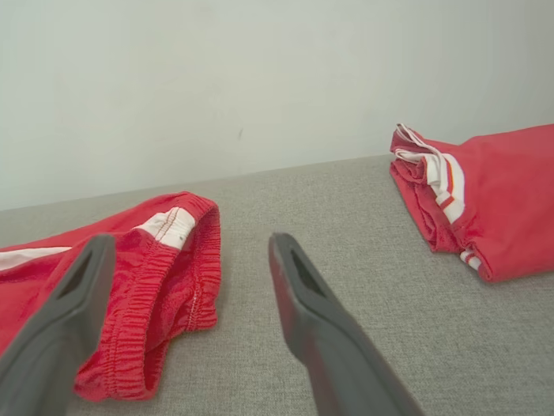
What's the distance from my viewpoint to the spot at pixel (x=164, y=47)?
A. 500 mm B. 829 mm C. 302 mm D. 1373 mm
A
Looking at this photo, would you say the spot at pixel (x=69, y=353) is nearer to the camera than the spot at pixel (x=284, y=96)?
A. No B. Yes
B
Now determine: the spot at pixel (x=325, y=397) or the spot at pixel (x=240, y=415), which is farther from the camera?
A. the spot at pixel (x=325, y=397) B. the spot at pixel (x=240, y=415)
B
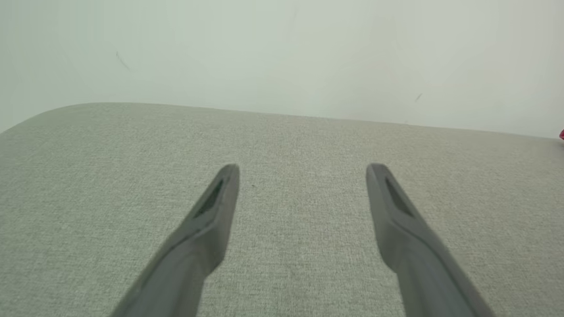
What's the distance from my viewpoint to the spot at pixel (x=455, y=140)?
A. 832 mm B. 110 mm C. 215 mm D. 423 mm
D
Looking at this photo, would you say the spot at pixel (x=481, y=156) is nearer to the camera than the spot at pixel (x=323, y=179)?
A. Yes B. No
B
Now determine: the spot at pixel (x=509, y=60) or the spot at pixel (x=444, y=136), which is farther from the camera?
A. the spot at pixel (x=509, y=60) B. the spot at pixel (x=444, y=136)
A
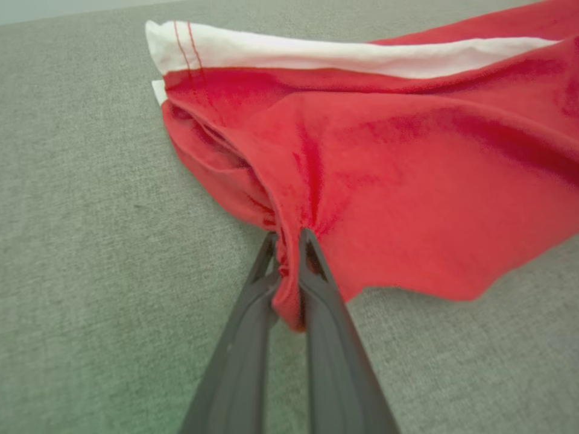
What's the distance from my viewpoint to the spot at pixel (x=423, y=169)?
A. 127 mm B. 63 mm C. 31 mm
A
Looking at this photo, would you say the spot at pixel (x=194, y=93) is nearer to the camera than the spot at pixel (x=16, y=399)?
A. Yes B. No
B
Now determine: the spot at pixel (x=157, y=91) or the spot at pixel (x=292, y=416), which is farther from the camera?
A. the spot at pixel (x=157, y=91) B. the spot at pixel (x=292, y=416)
A
